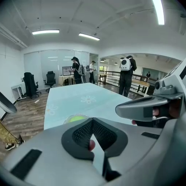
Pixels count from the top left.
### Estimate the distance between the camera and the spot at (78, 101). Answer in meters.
0.50

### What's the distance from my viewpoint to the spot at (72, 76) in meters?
2.63

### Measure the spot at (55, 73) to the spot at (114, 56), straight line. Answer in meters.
4.06

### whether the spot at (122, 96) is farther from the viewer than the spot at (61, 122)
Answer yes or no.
Yes.

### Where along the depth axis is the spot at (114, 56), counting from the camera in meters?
3.26

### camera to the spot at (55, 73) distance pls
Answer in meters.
2.79

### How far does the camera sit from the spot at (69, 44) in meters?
2.59

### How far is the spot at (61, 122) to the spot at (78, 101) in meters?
0.25

